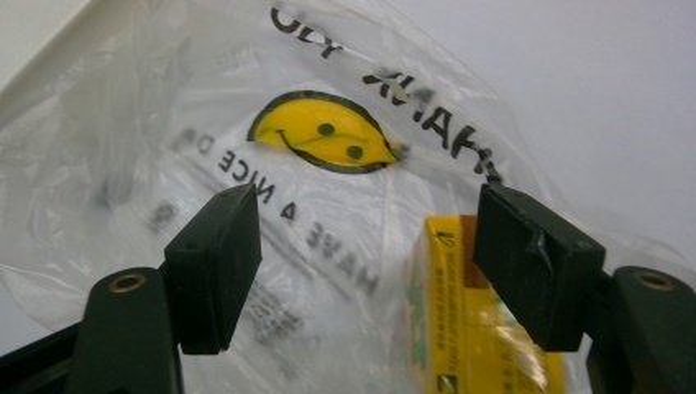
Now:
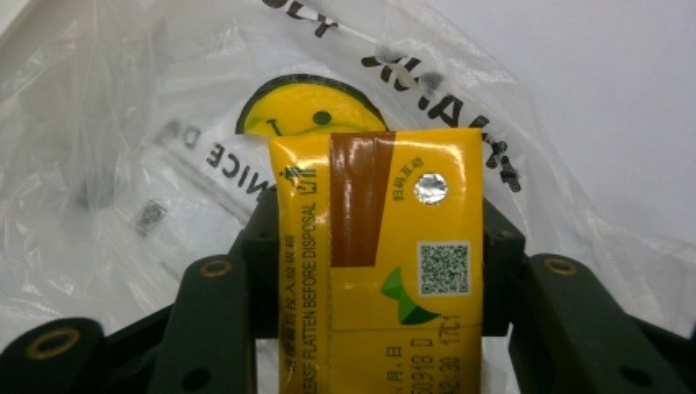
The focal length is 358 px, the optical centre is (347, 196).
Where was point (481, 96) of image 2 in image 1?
[468, 108]
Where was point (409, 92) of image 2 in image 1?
[404, 107]
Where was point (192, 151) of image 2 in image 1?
[205, 157]
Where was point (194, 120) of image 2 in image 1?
[209, 129]
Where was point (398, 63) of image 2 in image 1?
[393, 79]
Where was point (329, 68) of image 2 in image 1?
[333, 85]
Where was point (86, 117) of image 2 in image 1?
[114, 120]
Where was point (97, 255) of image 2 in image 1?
[112, 247]
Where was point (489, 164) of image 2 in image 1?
[477, 171]
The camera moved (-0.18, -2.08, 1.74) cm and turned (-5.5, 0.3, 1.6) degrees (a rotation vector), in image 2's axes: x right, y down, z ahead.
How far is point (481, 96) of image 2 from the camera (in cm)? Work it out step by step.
Match in image 1: (468, 108)
Lens distortion: small
Without the rotation = (468, 108) rotated by (5.5, -0.3, -1.6) degrees = (466, 67)
Shift in y = 67 - 96 = -29 px
Pixels from centre = 67 - 196 = -129 px
Depth = (focal length * move down - pixels from centre * move ahead) / shift = (358 * (-2.08) - (-129) * 1.74) / (-29) = (-744.64 - (-224.46)) / (-29) = -520.18 / (-29) = 17.9 cm
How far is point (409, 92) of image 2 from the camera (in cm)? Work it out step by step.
Match in image 1: (404, 107)
Lens distortion: small
Without the rotation = (404, 107) rotated by (5.5, -0.3, -1.6) degrees = (401, 68)
Shift in y = 68 - 92 = -24 px
Pixels from centre = 68 - 196 = -128 px
Depth = (focal length * move down - pixels from centre * move ahead) / shift = (358 * (-2.08) - (-128) * 1.74) / (-24) = (-744.64 - (-222.72)) / (-24) = -521.92 / (-24) = 21.7 cm
